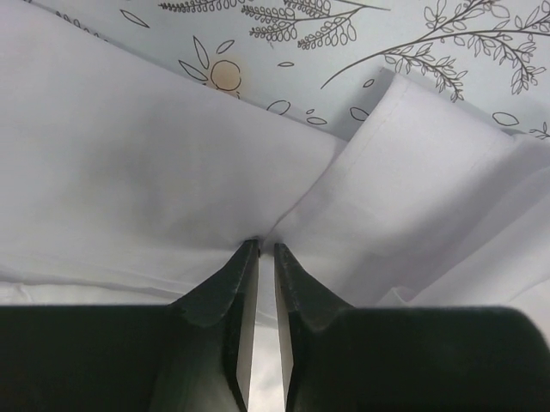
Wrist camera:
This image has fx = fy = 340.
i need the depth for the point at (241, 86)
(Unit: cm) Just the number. 12
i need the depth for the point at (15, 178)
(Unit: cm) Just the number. 13
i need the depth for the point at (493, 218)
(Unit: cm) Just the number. 13
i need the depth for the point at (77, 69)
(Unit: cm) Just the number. 11
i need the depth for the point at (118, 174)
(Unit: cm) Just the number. 13
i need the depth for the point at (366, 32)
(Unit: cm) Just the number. 11
